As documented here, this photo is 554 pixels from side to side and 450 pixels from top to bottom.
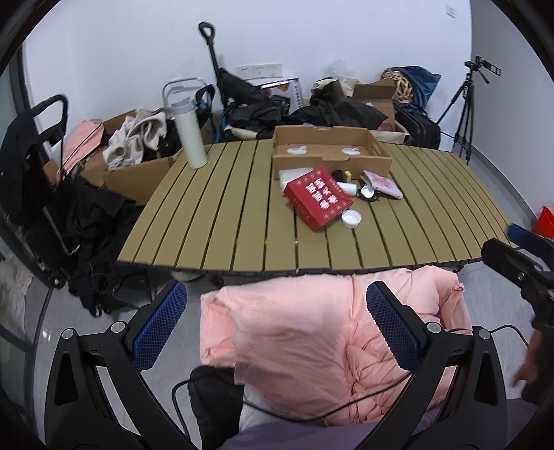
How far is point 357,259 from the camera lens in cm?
35.9

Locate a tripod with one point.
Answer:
[468,101]

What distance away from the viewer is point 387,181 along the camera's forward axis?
1.594 feet

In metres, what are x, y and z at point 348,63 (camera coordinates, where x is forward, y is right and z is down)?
(0.878, 0.396, -0.854)

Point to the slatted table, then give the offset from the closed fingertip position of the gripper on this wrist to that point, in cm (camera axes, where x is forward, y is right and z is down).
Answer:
(215,215), offset (33.4, -13.4, -4.8)

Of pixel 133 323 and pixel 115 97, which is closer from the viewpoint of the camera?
pixel 133 323

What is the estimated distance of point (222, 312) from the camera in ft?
1.089

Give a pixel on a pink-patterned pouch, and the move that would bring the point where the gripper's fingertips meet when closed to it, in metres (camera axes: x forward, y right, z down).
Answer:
(382, 183), offset (0.333, 0.259, -0.125)

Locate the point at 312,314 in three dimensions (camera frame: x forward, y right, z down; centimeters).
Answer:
(28.4, 5.4, 13.4)

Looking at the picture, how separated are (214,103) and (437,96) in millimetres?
1400

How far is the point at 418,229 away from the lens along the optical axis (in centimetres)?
39.4

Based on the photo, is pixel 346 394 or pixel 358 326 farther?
pixel 358 326

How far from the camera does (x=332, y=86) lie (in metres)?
0.837

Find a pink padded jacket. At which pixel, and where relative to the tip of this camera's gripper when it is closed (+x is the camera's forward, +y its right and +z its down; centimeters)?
(305, 339), offset (11.9, 4.0, 12.3)

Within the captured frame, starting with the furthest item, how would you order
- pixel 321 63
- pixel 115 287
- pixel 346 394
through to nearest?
pixel 321 63 → pixel 115 287 → pixel 346 394

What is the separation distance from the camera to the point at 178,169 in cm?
62.4

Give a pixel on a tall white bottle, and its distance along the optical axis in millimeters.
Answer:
(190, 138), 548 millimeters

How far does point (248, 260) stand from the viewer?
0.374m

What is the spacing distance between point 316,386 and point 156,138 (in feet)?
2.891

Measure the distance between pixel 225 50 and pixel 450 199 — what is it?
1.222m

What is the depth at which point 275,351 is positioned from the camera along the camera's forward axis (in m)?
0.227

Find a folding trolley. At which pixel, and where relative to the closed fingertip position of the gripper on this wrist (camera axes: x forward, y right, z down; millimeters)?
[211,52], offset (548, -276, -766)

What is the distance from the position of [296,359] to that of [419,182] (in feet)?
1.846
